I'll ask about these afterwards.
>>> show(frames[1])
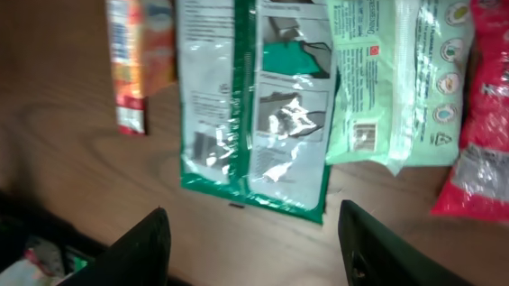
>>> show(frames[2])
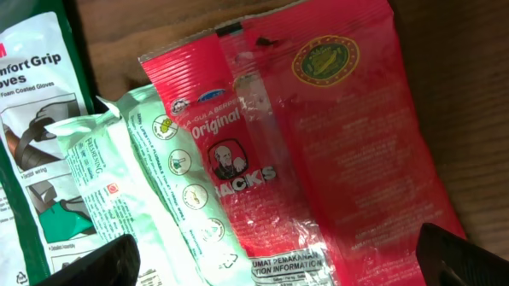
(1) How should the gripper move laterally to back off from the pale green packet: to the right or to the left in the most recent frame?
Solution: right
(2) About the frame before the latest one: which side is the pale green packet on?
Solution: right
